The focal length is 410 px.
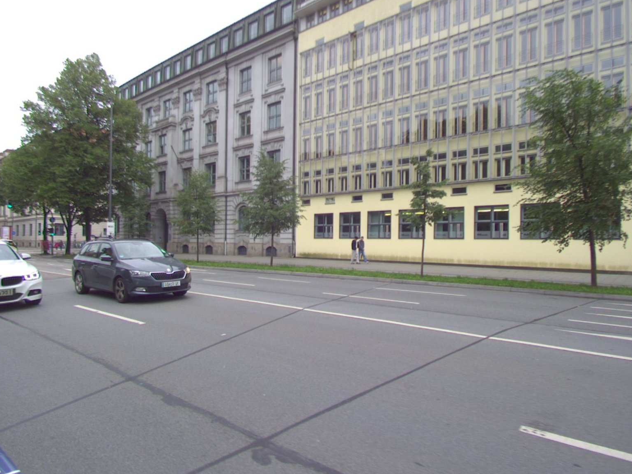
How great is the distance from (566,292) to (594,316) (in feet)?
18.8

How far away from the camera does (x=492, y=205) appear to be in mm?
25912

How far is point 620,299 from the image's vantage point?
1119cm

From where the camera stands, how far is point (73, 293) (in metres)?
9.98

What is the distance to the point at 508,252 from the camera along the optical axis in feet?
76.6

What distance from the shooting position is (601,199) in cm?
1254

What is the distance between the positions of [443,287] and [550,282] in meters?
3.97

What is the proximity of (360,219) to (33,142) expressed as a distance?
1372 inches

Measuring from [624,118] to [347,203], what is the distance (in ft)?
60.7

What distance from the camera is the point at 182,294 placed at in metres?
9.88

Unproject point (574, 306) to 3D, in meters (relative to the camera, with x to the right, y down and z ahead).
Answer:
(5.73, 1.49, 9.29)

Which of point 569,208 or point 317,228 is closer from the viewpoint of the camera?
point 569,208

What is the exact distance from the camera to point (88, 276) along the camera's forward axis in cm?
1053

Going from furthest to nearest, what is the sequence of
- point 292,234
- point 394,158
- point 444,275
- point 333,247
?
point 292,234 > point 333,247 > point 394,158 > point 444,275

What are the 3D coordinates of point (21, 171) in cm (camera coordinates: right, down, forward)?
(-2511, -543, 3409)

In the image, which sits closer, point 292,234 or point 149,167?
point 292,234

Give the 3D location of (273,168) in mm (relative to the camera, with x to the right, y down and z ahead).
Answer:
(-2477, -3916, 23991)

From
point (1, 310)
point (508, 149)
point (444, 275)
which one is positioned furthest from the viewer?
point (508, 149)

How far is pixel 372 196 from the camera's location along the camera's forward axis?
95.6 ft

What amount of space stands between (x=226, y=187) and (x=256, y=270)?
69.8 feet

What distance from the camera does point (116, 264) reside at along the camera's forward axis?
10063 millimetres

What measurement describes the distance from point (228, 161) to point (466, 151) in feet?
76.5
